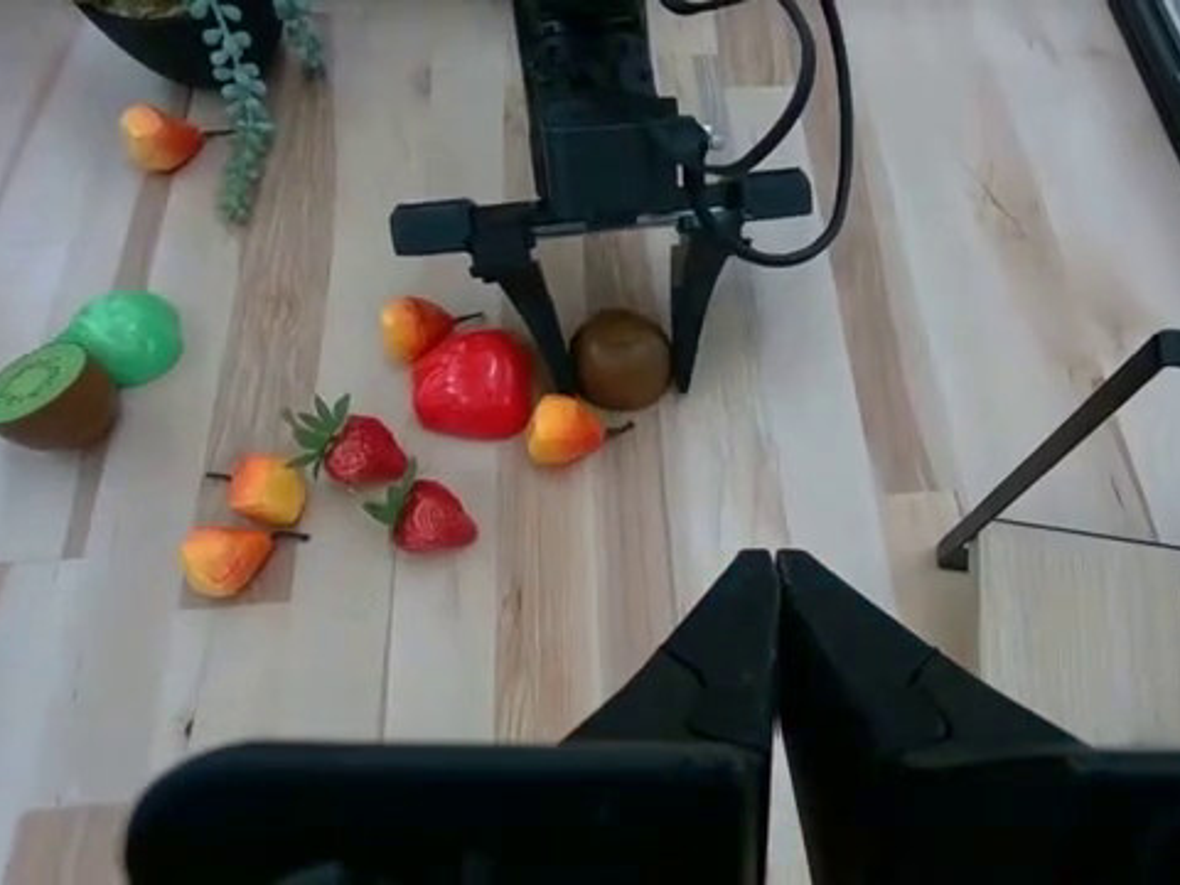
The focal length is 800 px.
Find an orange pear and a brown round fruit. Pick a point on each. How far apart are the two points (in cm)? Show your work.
Orange pear: at (561, 431), depth: about 35.6 cm
Brown round fruit: at (620, 357), depth: about 37.0 cm
Difference in the image plane: about 4.2 cm
Depth difference = 37.0 - 35.6 = 1.4 cm
Distance = sqrt(difference in the image plane^2 + depth difference^2) = sqrt(4.2^2 + 1.4^2) = 4.4 cm
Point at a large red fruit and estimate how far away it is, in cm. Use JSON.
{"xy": [475, 384], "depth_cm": 36.6}
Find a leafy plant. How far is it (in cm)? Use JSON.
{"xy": [237, 72], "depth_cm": 42.1}
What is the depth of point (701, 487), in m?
0.37
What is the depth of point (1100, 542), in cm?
32.5
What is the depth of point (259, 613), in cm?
33.8
